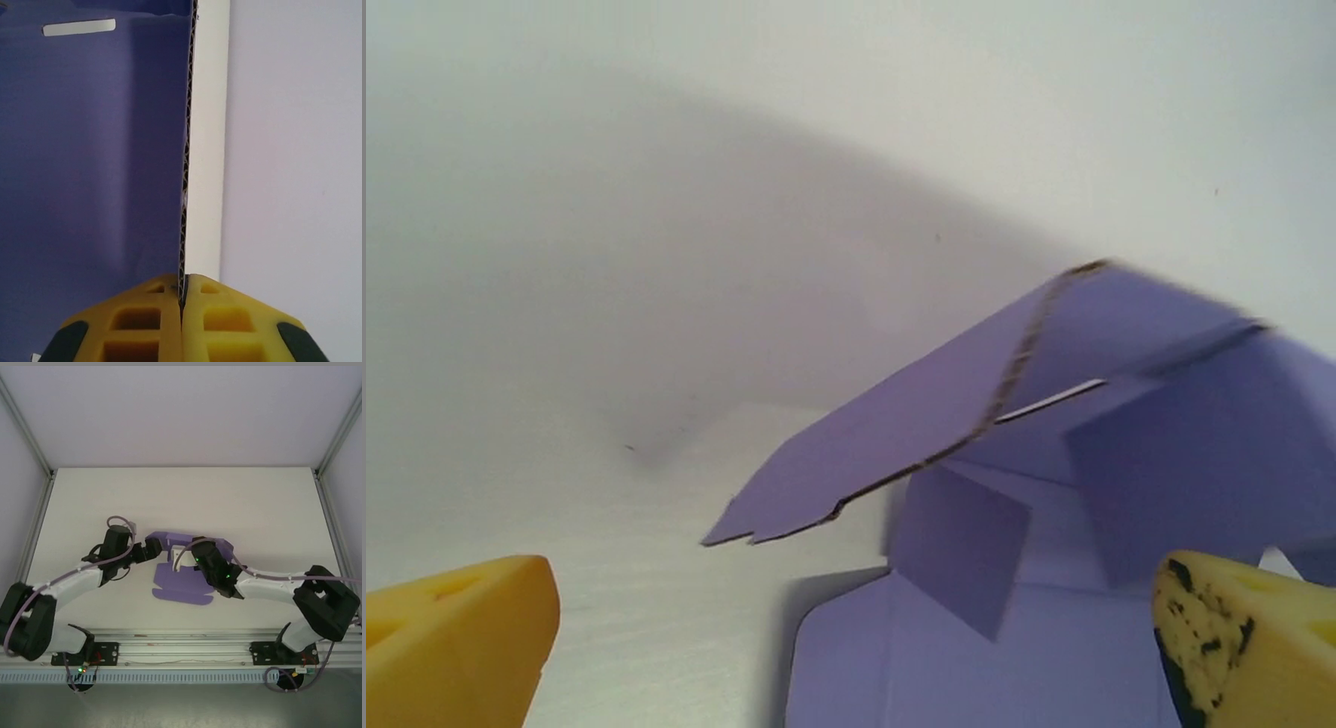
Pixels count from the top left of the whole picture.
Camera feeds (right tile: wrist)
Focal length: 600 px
Do I correct left or right to get aligned with the paper box at x=1032, y=609? -> right
distance camera the paper box at x=1032, y=609
Give it in inches. -> roughly 8.6in
Is the paper box at x=1032, y=609 higher or lower than the gripper's aim point in the wrist camera, and by what distance in inches? -> down: 4.1in
